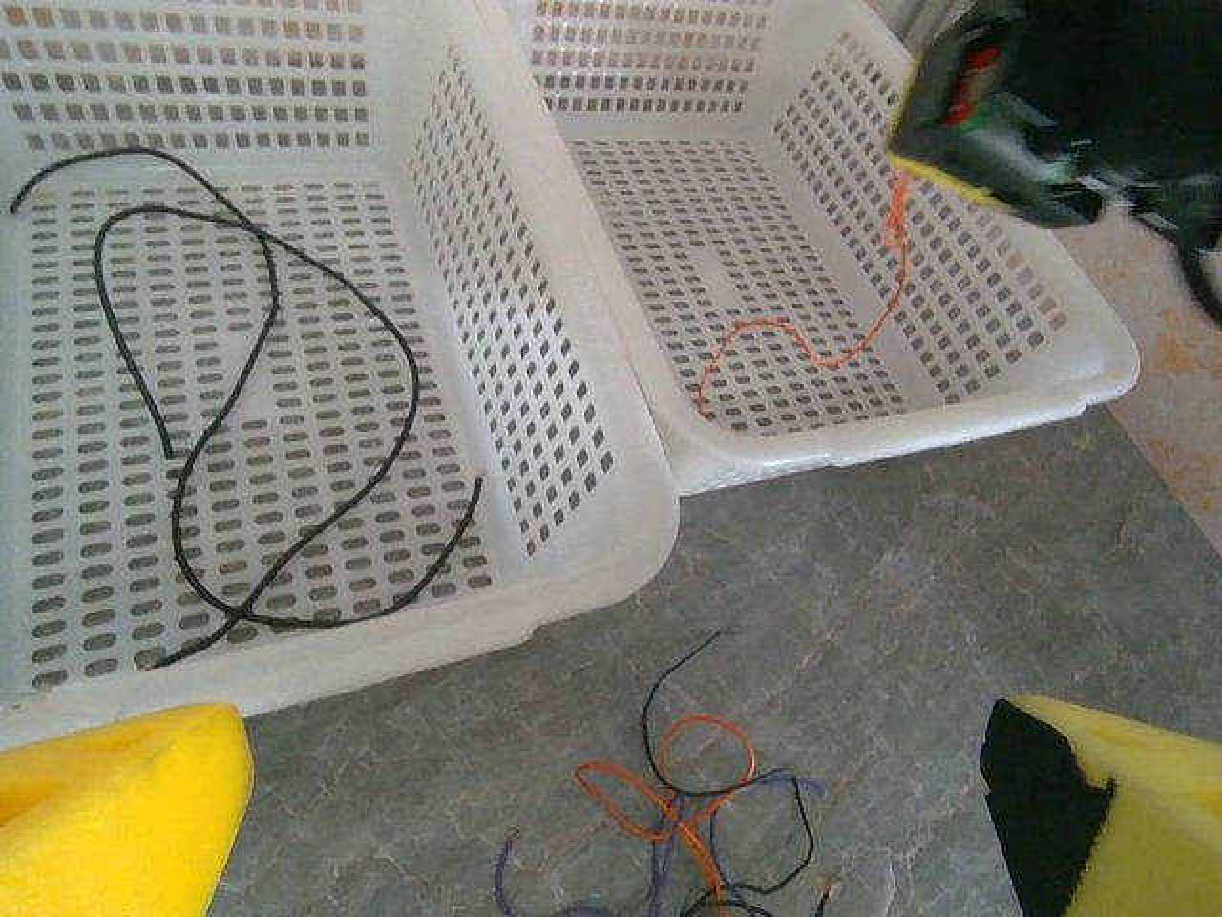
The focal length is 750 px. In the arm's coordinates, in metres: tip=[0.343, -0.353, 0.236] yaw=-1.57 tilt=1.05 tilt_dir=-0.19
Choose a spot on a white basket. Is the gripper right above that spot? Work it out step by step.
White basket: pixel (358, 123)
Spot straight below the gripper: (438, 872)
Offset right in the picture: about -0.089 m
Offset up in the picture: about 0.362 m
Picture right, in the arm's axes = (cos(yaw), sin(yaw)) = (cos(-1.57), sin(-1.57)) = (0.001, -1.000)
Picture up, in the arm's axes = (-sin(yaw), cos(yaw)) = (1.000, 0.001)
Move = offset right * picture right + offset up * picture up = -0.089 * (0.001, -1.000) + 0.362 * (1.000, 0.001) = (0.362, 0.089) m
Goal = tip + move = (0.343, -0.353) + (0.362, 0.089) = (0.705, -0.264) m
Length of the move = sqrt(0.362^2 + 0.089^2) = 0.373 m
Lined up (within 0.02 m)? 0.373 >= 0.02, so no
